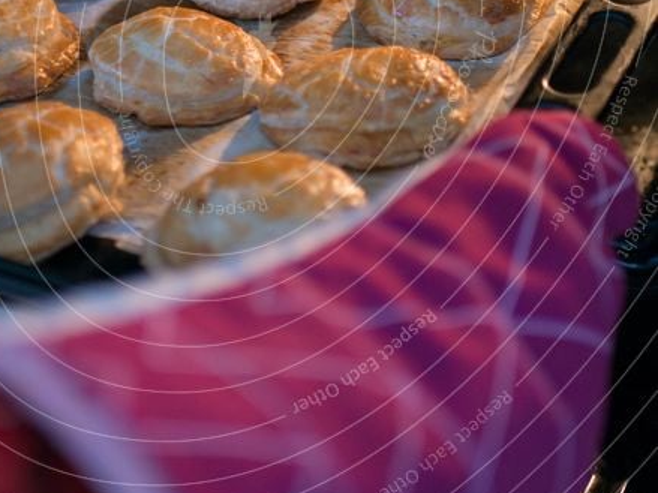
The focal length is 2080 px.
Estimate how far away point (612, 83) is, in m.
1.007
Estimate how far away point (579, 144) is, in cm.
96.8
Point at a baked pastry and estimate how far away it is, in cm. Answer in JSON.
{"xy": [249, 207], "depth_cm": 92.4}
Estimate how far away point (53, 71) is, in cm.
108.0
